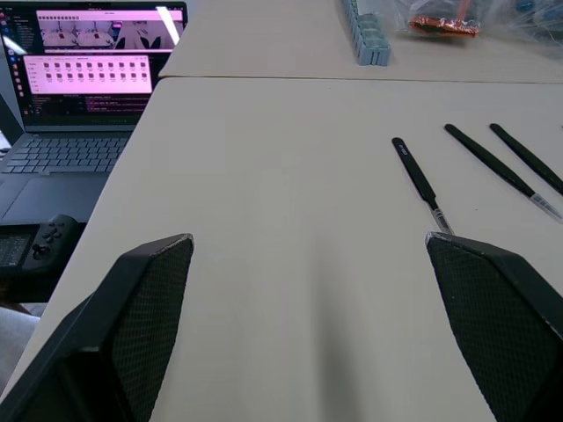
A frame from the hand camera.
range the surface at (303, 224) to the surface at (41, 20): 27.6 in.
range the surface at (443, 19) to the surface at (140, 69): 21.4 in.
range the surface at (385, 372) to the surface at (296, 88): 10.7 in.
